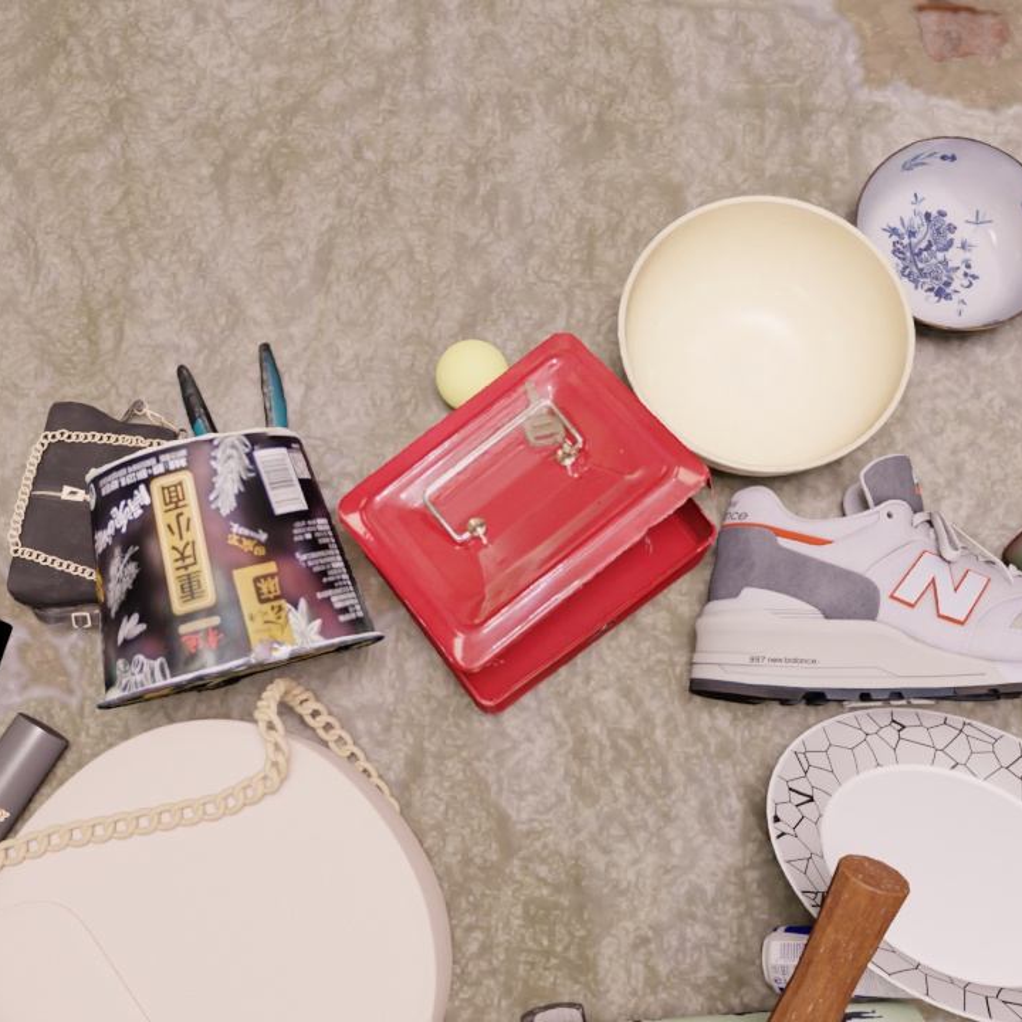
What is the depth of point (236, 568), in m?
0.576
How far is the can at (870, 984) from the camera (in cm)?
62.3
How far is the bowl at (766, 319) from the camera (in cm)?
69.5
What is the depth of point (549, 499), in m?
0.616
